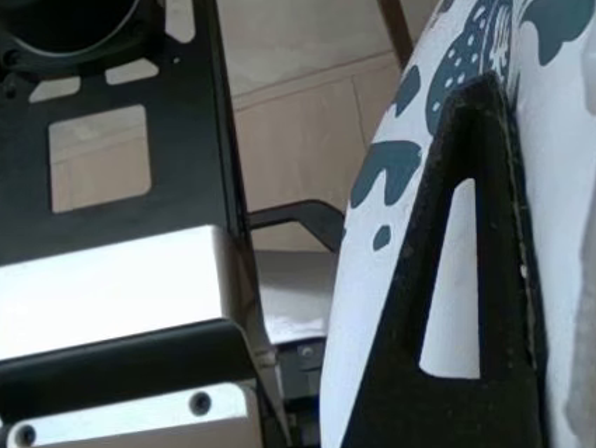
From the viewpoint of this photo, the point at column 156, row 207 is fifty-four centimetres away.
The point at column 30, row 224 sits fifty-six centimetres from the camera.
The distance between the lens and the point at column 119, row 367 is fifty-two centimetres.
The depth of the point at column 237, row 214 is fifty-three centimetres.
